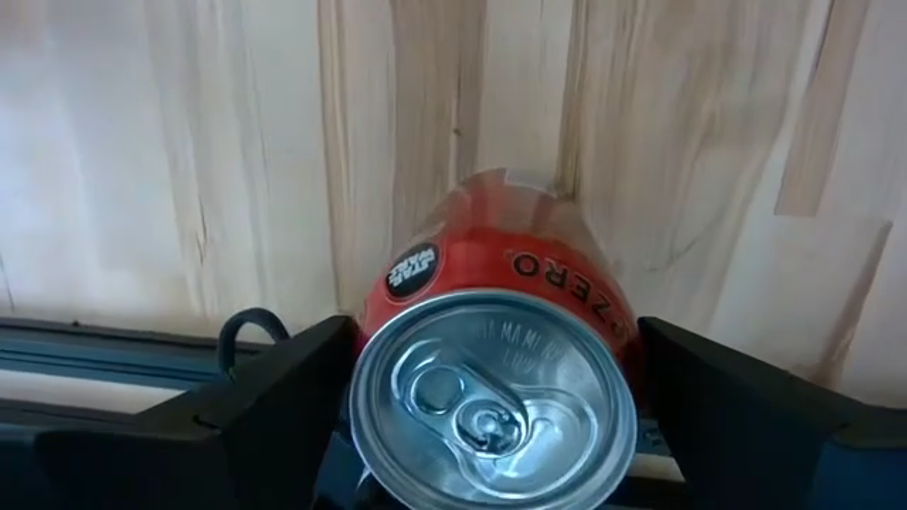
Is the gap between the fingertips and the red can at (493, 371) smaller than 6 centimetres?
yes
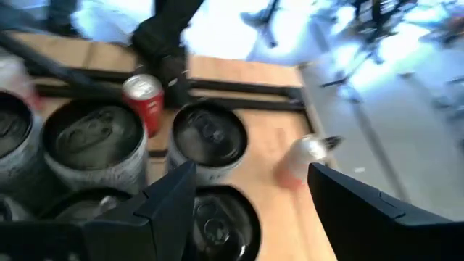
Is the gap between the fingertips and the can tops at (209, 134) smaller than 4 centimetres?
no
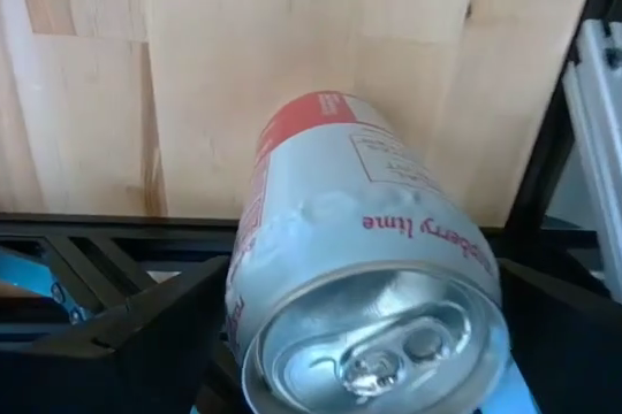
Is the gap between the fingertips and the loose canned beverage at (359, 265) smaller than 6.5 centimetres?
yes
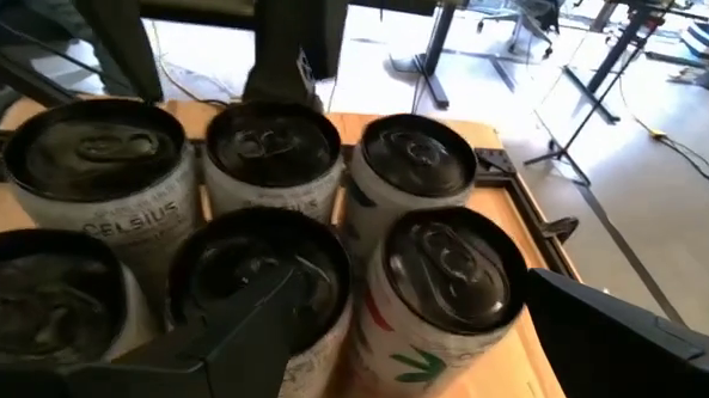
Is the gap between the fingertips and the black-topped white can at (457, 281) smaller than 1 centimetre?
no
